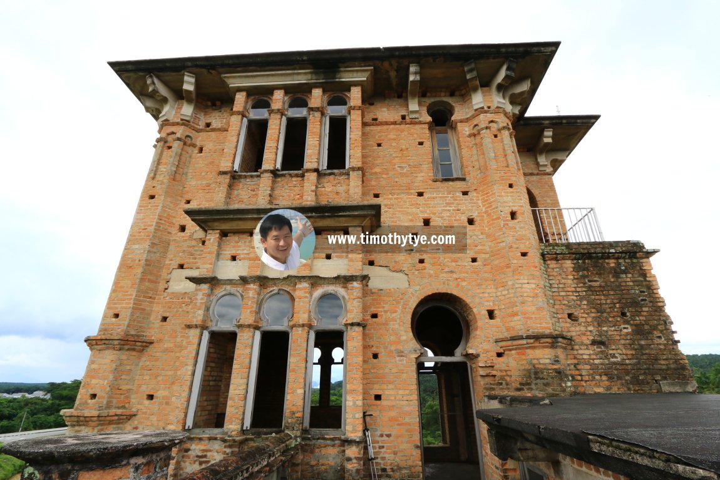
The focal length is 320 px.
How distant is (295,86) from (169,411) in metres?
8.85

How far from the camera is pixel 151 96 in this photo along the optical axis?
10.0m

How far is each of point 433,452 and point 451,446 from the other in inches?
27.7

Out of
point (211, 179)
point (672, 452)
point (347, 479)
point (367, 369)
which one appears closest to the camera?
point (672, 452)

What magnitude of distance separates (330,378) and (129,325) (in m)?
8.19

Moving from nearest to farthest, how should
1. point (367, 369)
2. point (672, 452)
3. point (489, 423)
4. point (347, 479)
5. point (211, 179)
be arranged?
point (672, 452), point (489, 423), point (347, 479), point (367, 369), point (211, 179)

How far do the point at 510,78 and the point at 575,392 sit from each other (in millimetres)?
8087

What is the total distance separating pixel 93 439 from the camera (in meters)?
2.50

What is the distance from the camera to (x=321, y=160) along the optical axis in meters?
8.79

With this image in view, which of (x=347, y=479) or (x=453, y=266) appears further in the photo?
(x=453, y=266)

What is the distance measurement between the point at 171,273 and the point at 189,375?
261 centimetres

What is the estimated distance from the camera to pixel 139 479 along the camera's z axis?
7.95 ft

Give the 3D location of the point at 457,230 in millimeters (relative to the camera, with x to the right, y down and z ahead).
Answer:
(2426, -233, 7973)

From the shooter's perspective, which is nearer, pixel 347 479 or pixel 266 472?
pixel 266 472

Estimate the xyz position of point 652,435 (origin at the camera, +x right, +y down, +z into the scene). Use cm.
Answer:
(203, 136, 224)

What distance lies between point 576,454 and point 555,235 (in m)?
6.62

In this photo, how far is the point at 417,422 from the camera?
20.5 feet

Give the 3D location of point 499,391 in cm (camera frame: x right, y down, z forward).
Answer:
(280, 303, 645)

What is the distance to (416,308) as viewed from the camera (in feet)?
24.8

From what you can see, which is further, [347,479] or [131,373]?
[131,373]

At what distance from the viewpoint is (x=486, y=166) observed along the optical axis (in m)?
8.45

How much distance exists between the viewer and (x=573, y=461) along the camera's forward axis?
3551 mm

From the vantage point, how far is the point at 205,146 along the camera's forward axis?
31.4ft
